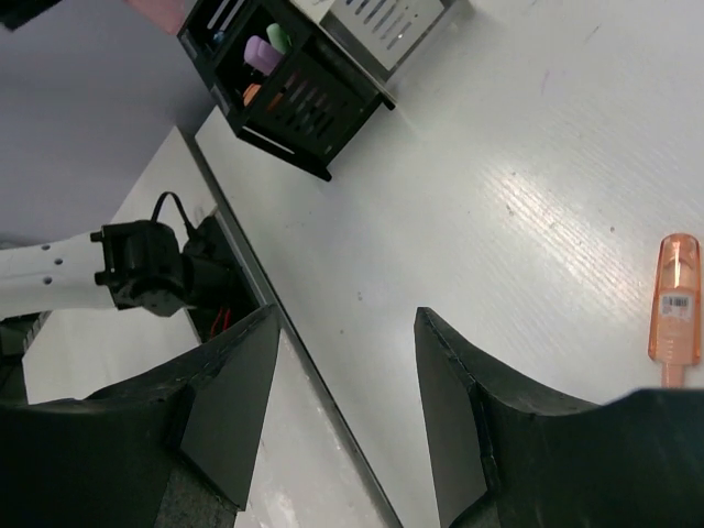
The along-axis distance from the fingertips to the organizer at column 299, row 112 works out to 28.0 centimetres.
For the fingertips to be even with the orange pen at column 675, row 332, the arm must advance 5.8 centimetres.
